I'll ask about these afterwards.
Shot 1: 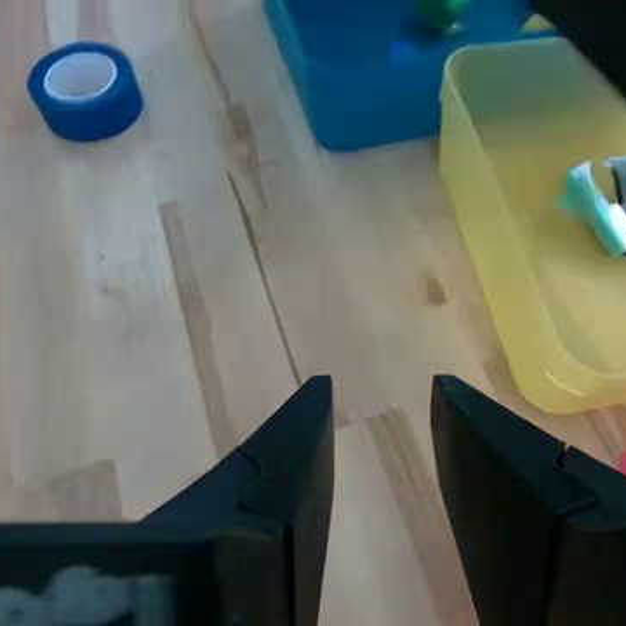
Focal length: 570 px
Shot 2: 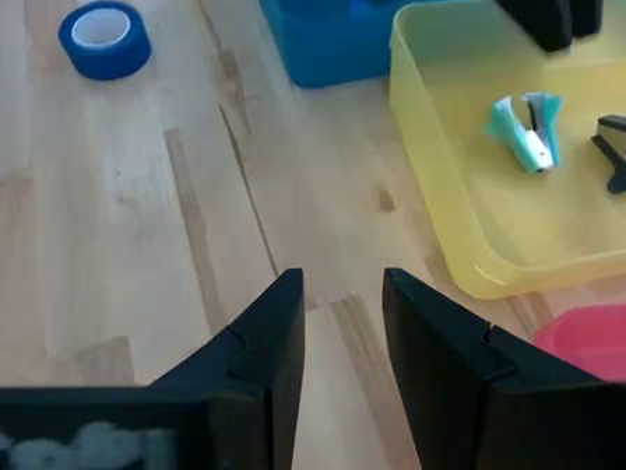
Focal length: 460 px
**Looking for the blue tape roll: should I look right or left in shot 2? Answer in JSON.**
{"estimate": "left"}

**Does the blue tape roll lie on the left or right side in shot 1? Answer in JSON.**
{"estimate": "left"}

